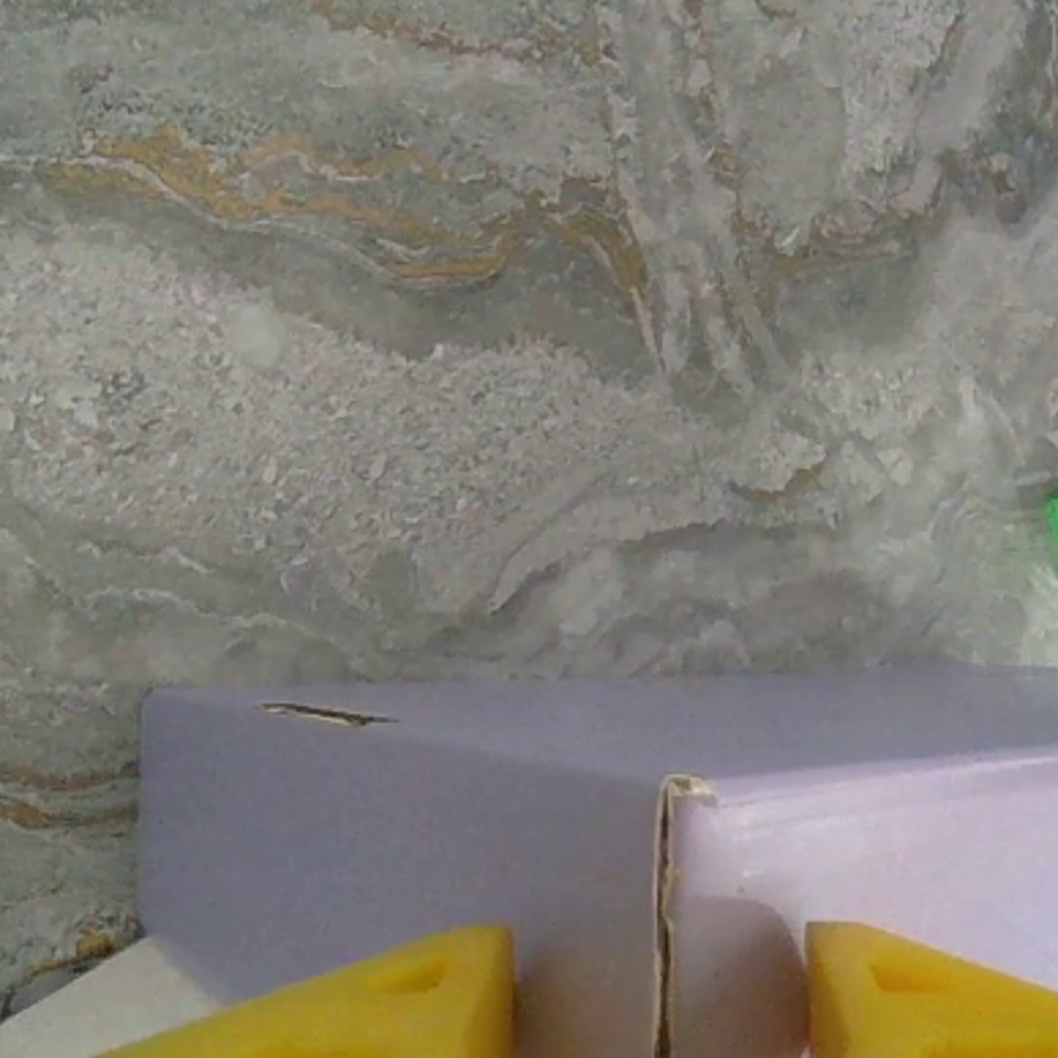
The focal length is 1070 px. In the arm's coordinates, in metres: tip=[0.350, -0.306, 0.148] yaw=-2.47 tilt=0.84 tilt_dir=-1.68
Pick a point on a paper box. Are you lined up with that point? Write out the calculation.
Paper box: pixel (843, 830)
Where the gripper would land if lowered straight down: (652, 987)
Error right in the picture ≈ 0.015 m
Error up in the picture ≈ 0.014 m
Picture right, in the arm's axes = (cos(yaw), sin(yaw)) = (cos(-2.47), sin(-2.47)) = (-0.783, -0.622)
Picture up, in the arm's axes = (-sin(yaw), cos(yaw)) = (0.622, -0.783)
Move = error right * picture right + error up * picture up = 0.015 * (-0.783, -0.622) + 0.014 * (0.622, -0.783) = (-0.003, -0.020) m
Target = tip + move = (0.350, -0.306) + (-0.003, -0.020) = (0.347, -0.326) m
Length of the move = sqrt((-0.003)^2 + (-0.020)^2) = 0.02022 m
Lined up (within 0.02 m)? 0.02022 >= 0.02, so no
